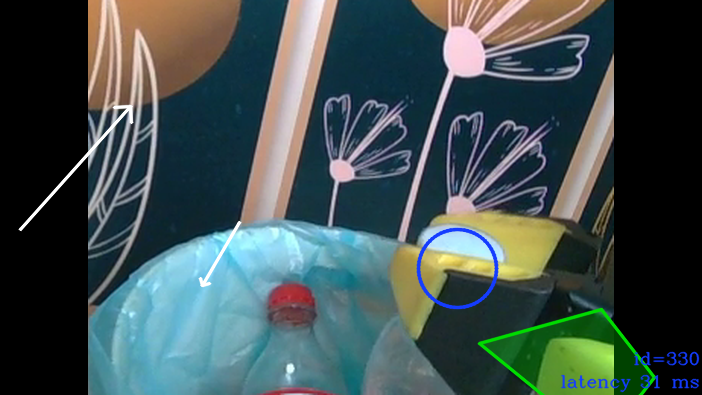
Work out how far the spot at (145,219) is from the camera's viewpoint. approx. 21.0 inches
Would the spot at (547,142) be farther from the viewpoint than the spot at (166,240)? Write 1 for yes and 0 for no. 1
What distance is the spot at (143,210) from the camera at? approx. 20.8 inches
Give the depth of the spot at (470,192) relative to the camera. approx. 25.8 inches
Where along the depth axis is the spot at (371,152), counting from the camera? approx. 23.2 inches
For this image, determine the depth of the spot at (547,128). approx. 25.8 inches
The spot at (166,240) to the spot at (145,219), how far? approx. 1.2 inches
